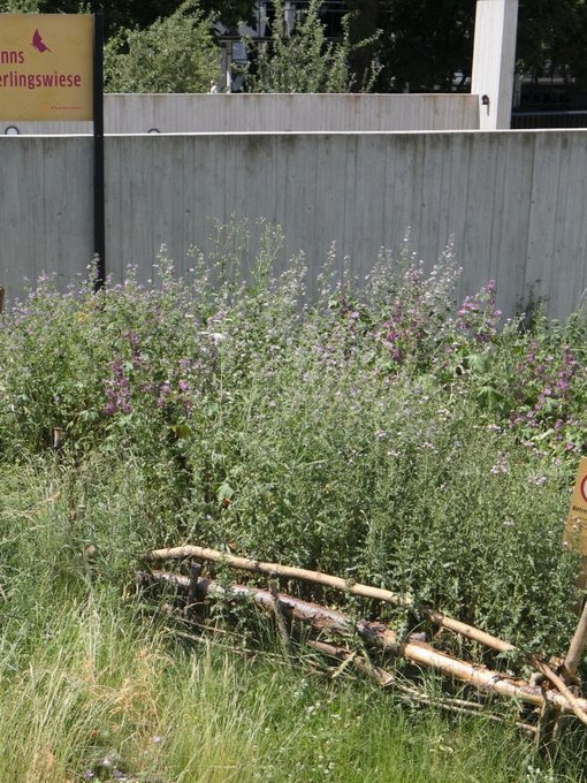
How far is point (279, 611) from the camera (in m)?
3.996
